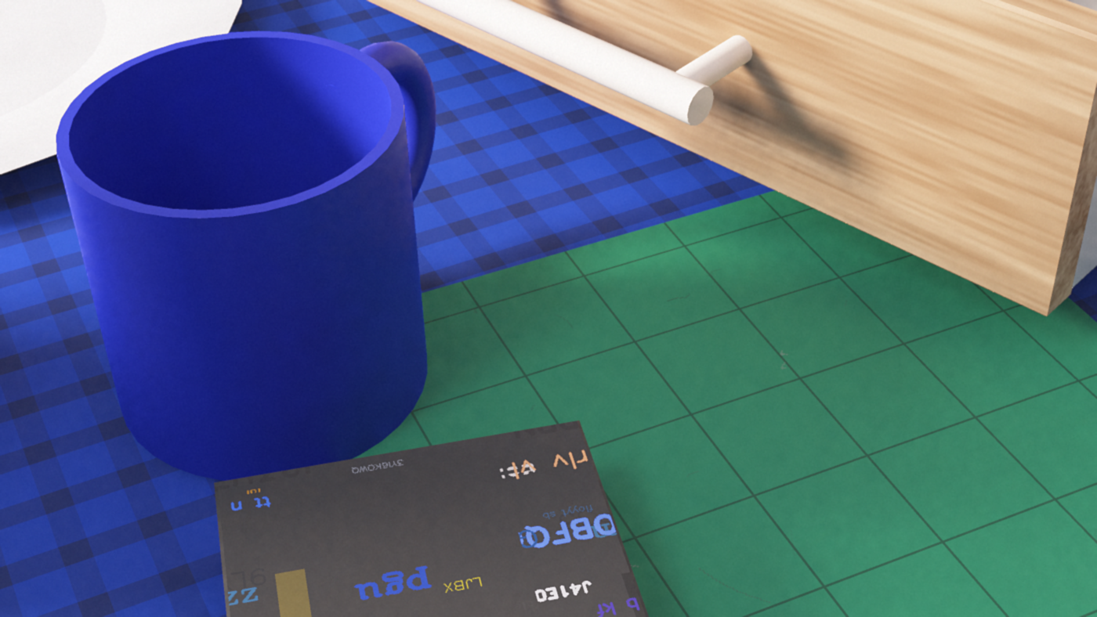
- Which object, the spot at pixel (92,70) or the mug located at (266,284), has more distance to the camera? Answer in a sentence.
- Ranking the spot at pixel (92,70) and the mug located at (266,284) by depth, the farther comes out as the spot at pixel (92,70).
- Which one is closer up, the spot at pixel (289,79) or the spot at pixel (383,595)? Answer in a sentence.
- Comparing how far the spot at pixel (289,79) and the spot at pixel (383,595) are from the camera, the nearer is the spot at pixel (383,595).
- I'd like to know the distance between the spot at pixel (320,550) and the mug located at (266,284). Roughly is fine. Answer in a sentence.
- A string stretched from the spot at pixel (320,550) to the mug located at (266,284) would measure 61 millimetres.
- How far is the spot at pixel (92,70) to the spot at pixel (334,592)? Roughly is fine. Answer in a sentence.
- The actual distance between the spot at pixel (92,70) and the spot at pixel (334,592) is close to 273 millimetres.
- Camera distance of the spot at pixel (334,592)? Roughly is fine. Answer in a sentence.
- The range from the camera to the spot at pixel (334,592) is 350 millimetres.
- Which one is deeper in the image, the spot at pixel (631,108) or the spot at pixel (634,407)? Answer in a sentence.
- When the spot at pixel (634,407) and the spot at pixel (631,108) are compared by camera distance, the farther is the spot at pixel (631,108).
